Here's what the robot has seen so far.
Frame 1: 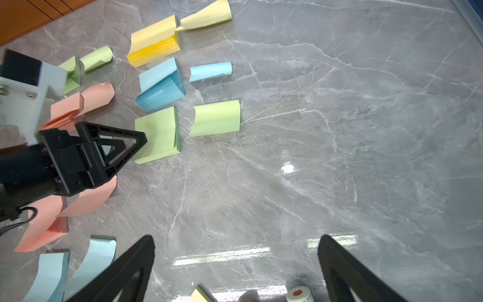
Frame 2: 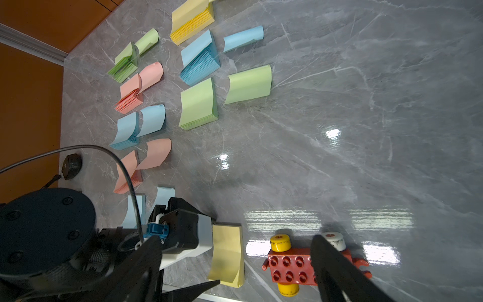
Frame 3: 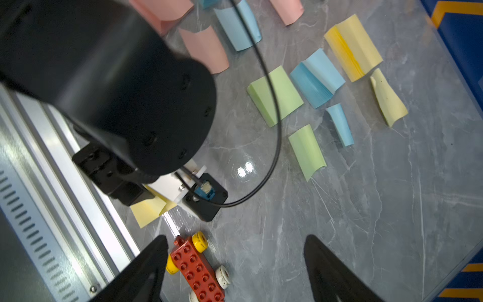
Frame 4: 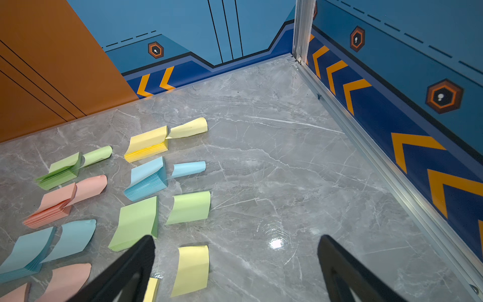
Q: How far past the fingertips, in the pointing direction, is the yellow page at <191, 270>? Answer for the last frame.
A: 3.9 in
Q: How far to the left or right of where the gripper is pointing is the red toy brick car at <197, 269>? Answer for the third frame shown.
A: left: 2.3 in
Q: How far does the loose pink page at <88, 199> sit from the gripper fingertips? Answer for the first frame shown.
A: 12.6 in
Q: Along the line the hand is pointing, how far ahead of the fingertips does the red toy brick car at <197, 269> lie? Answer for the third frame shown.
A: 3.3 in
